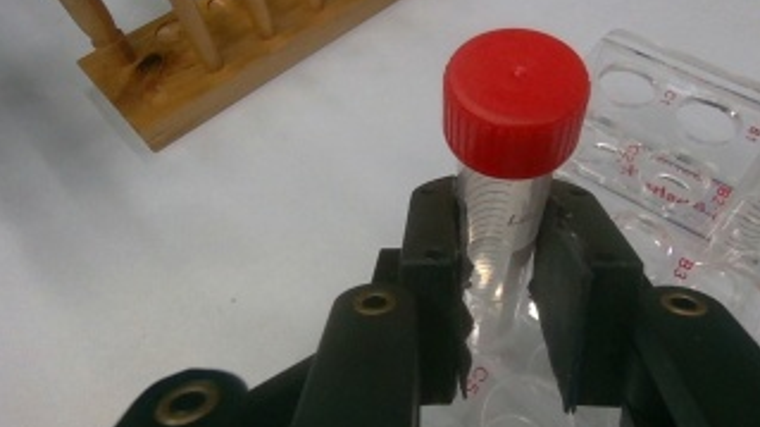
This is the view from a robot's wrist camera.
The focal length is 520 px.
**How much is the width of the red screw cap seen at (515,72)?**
~1.6 cm

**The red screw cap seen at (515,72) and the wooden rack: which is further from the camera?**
the wooden rack

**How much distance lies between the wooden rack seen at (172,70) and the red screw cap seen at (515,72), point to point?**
~23.5 cm

